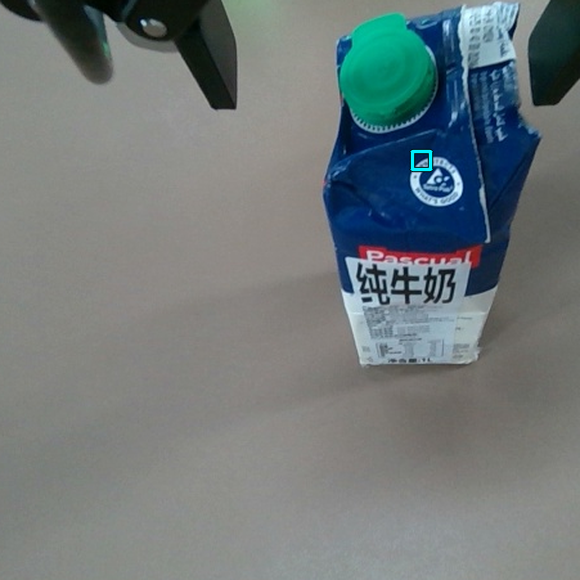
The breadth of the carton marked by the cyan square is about 66mm.
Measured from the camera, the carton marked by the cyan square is 161mm away.
